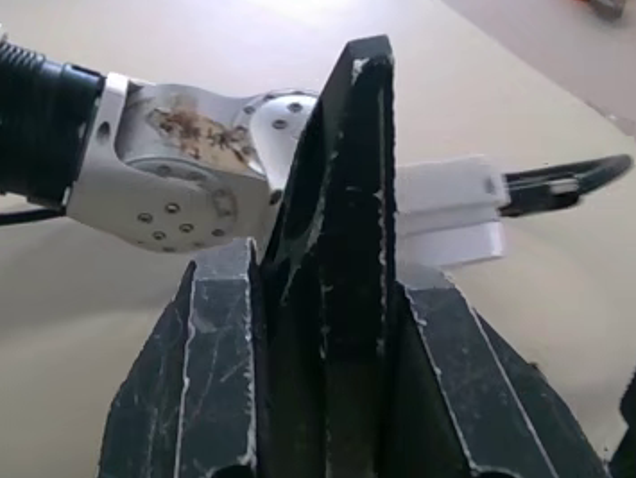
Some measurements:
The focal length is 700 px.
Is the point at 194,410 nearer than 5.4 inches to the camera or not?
Yes

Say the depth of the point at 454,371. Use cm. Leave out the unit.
7

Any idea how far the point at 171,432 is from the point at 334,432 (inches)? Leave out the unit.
1

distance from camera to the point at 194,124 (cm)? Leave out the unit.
25

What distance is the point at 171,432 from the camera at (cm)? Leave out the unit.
6

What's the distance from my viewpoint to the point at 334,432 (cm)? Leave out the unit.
8

